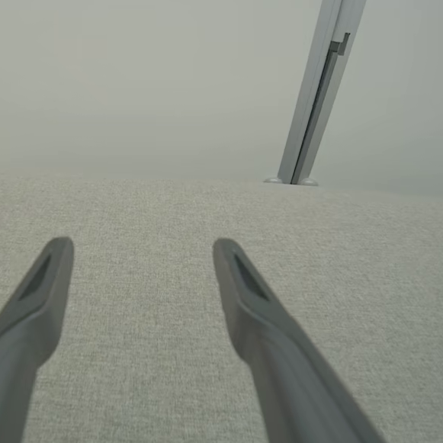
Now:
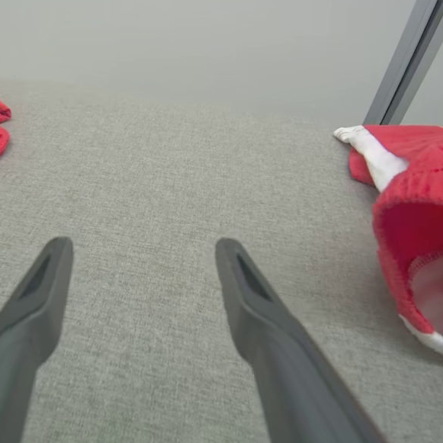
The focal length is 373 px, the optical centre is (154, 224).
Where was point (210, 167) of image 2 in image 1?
[113, 263]
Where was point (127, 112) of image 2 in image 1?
[33, 202]
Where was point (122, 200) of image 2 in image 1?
hidden
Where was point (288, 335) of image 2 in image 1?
on the gripper
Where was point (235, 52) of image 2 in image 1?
[151, 115]
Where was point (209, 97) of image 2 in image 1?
[132, 158]
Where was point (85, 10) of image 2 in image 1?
out of view
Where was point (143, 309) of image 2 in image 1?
out of view
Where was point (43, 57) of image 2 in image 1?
out of view
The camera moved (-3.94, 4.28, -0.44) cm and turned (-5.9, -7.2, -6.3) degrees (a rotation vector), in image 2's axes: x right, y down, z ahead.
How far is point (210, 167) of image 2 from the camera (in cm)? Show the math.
Match in image 1: (113, 263)
Lens distortion: small
Without the rotation = (113, 263) rotated by (5.9, 7.2, 6.3) degrees = (158, 222)
Parallax in y = 222 - 167 = 55 px
Pixels from centre = 222 - 224 = -2 px
Depth = (focal length * move down - pixels from centre * move ahead) / parallax = (373 * 4.28 - (-2) * (-0.44)) / 55 = (1596.44 - 0.88) / 55 = 1595.56 / 55 = 29.0 cm
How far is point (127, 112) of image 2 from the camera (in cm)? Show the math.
Match in image 1: (33, 202)
Lens distortion: small
Without the rotation = (33, 202) rotated by (5.9, 7.2, 6.3) degrees = (87, 154)
Parallax in y = 154 - 112 = 42 px
Pixels from centre = 154 - 224 = -70 px
Depth = (focal length * move down - pixels from centre * move ahead) / parallax = (373 * 4.28 - (-70) * (-0.44)) / 42 = (1596.44 - 30.8) / 42 = 1565.64 / 42 = 37.3 cm
